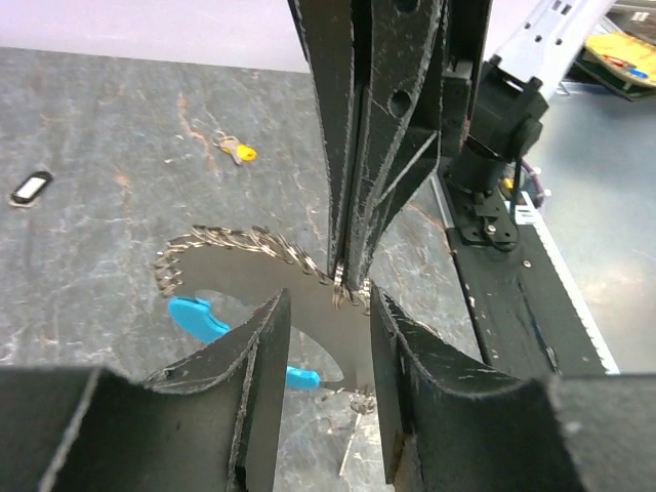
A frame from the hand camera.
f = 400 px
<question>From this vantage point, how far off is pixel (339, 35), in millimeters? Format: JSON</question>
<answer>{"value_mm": 131}</answer>
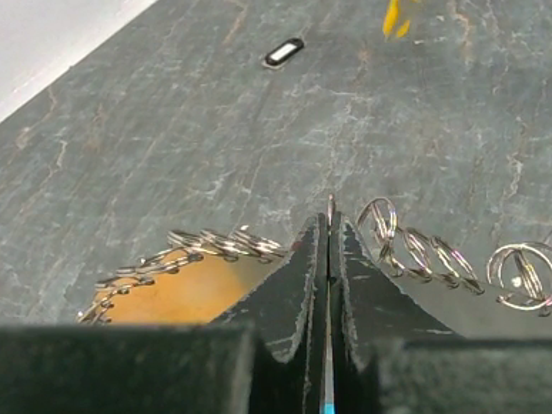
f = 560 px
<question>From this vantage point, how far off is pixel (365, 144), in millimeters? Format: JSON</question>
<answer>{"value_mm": 466}</answer>
